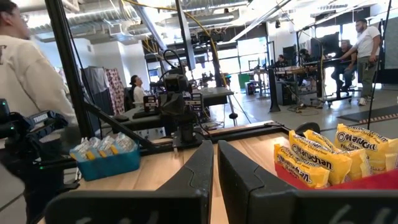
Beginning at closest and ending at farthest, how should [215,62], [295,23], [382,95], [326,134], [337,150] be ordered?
[337,150] < [215,62] < [326,134] < [382,95] < [295,23]

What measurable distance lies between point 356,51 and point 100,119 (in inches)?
197.04

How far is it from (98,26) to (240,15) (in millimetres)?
3617

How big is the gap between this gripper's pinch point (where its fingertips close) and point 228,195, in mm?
31

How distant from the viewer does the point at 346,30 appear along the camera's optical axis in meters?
5.081

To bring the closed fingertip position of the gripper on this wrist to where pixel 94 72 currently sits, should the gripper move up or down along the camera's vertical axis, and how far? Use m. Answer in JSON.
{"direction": "up", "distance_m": 0.853}

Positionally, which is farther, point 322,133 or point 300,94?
point 300,94

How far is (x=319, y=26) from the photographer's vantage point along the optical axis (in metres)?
5.291

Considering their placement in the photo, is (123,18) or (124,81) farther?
(124,81)

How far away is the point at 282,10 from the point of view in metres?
5.071

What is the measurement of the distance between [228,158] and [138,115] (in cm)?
119.1

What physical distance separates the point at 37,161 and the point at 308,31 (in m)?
6.235

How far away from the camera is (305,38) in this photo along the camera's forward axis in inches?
205.70

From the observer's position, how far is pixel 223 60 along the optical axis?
18.335 feet

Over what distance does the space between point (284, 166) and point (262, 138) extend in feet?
1.253

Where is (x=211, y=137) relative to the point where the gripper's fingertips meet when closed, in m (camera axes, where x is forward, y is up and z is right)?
(0.700, -0.076, 0.044)

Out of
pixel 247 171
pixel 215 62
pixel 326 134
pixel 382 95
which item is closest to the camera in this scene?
pixel 247 171

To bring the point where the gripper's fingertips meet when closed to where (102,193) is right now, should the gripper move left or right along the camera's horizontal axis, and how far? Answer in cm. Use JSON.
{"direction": "left", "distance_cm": 2.7}

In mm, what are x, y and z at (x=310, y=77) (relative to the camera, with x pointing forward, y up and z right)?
(4798, 848, 2708)

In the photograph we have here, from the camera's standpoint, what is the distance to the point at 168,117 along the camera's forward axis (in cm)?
114.4

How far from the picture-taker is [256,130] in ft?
2.607

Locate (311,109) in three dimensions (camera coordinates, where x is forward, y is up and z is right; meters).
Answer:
(4.326, 0.093, 2.467)

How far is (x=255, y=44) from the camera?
5.548 m

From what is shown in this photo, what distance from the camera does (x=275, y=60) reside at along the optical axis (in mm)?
5367

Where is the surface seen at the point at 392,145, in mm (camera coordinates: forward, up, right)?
(343, -54, 335)

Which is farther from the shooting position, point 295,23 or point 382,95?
point 295,23

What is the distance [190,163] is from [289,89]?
17.943 feet
